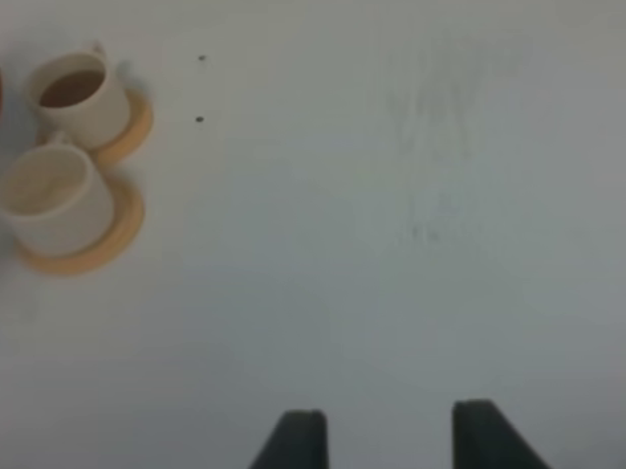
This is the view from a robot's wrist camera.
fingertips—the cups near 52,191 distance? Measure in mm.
About 418 mm.
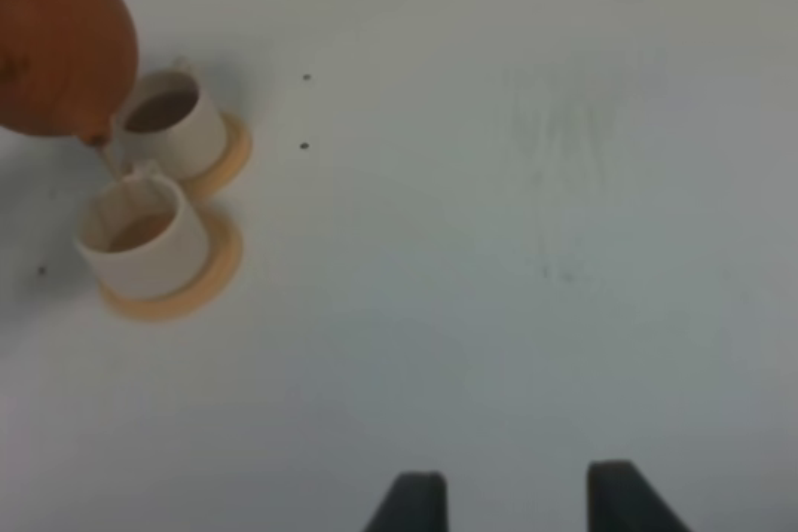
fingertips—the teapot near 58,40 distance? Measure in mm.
About 370 mm.
